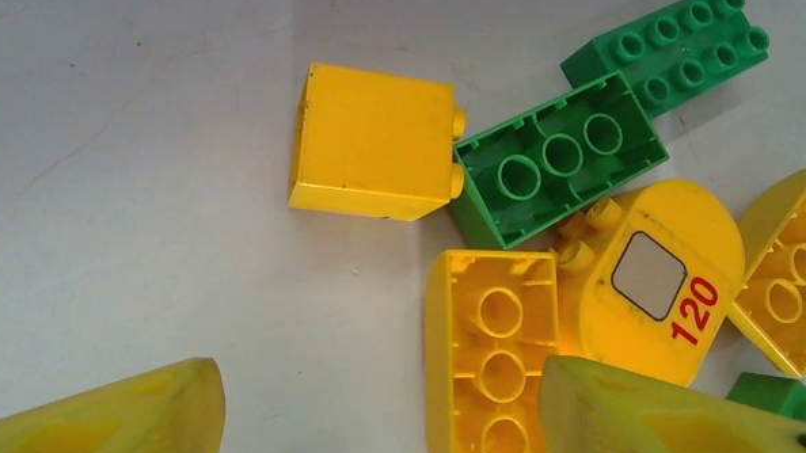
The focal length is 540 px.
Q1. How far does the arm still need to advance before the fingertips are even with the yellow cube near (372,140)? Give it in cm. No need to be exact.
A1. About 5 cm along the axis.

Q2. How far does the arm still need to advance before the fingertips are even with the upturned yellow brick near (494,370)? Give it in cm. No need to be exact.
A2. About 4 cm along the axis.

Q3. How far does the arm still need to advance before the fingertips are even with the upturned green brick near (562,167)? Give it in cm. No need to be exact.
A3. About 8 cm along the axis.

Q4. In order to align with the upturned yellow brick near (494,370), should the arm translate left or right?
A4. My answer: right.

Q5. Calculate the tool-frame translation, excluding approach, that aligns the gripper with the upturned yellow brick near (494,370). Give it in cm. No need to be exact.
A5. It's 3 cm to the right and 3 cm down in the gripper's frame.

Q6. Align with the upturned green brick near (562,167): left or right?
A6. Easy: right.

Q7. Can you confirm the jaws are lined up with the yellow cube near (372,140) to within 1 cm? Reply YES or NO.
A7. NO

